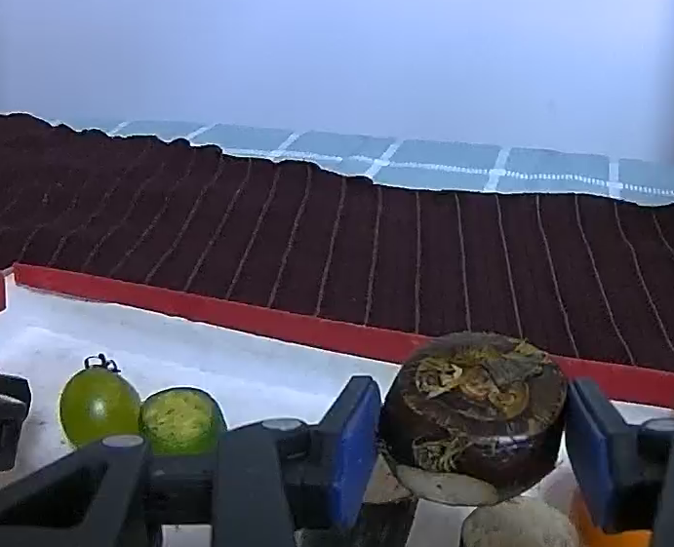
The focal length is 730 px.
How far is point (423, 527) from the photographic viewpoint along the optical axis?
228mm

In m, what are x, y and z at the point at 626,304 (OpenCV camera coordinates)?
(0.147, 0.017, 0.350)

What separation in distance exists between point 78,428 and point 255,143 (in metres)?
0.38

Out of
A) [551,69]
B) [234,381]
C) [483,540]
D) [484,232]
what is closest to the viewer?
[483,540]

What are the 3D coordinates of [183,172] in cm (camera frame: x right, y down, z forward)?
(-11.6, -7.4, 53.3)

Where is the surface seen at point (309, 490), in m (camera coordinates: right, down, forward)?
(-0.004, 0.029, 0.096)

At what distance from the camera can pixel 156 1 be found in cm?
93.6

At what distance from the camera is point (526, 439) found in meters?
0.12

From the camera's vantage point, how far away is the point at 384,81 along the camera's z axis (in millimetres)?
843

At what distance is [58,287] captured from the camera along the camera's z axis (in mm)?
324

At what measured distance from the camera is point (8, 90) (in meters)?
1.14

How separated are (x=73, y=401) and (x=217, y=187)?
274mm

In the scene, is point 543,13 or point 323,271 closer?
point 323,271

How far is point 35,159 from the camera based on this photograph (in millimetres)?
576

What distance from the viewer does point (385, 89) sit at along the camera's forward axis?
846 millimetres

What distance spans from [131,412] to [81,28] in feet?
3.02

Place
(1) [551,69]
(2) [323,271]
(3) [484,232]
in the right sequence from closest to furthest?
1. (2) [323,271]
2. (3) [484,232]
3. (1) [551,69]

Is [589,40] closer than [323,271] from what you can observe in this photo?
No

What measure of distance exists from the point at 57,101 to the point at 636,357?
1035mm

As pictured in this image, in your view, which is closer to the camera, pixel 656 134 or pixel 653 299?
pixel 653 299

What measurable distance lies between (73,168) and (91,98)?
57.1 cm

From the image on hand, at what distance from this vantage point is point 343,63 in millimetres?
857

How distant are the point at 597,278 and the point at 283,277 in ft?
0.56
